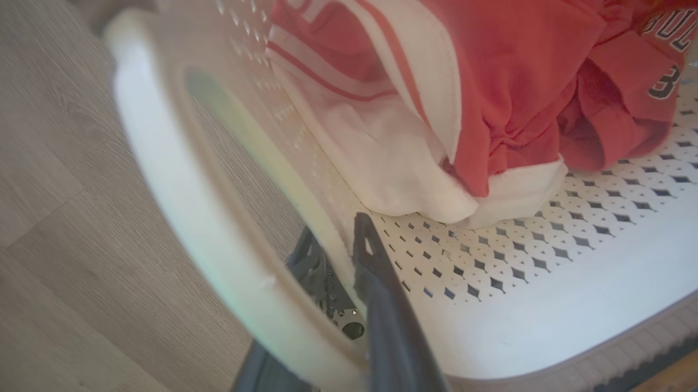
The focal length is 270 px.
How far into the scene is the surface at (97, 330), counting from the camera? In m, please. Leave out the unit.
0.443
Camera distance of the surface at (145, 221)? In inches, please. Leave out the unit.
15.6
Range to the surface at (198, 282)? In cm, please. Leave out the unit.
42.8
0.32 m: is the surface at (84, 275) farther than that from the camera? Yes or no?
Yes
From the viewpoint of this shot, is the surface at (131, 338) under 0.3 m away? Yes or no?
No
